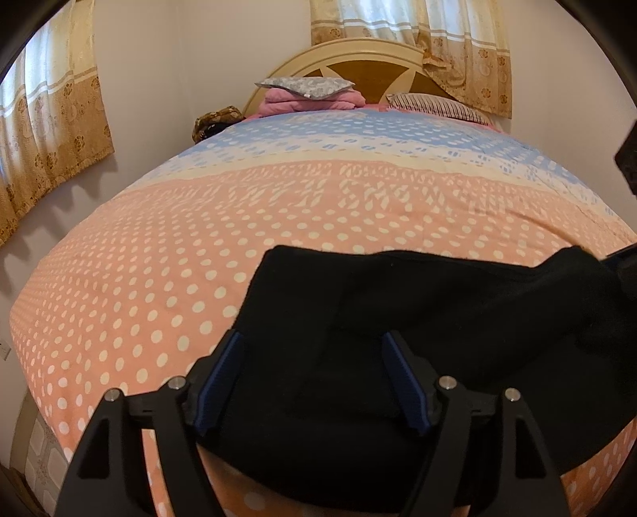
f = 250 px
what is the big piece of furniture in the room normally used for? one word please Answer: sleeping
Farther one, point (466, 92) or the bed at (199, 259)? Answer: point (466, 92)
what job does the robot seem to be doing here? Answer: handling or folding a black garment
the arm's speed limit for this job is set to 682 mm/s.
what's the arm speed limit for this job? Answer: the arm speed limit is 682 mm/s.
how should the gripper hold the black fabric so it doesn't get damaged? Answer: pinch it gently but firmly at the edge and avoid yanking on it.
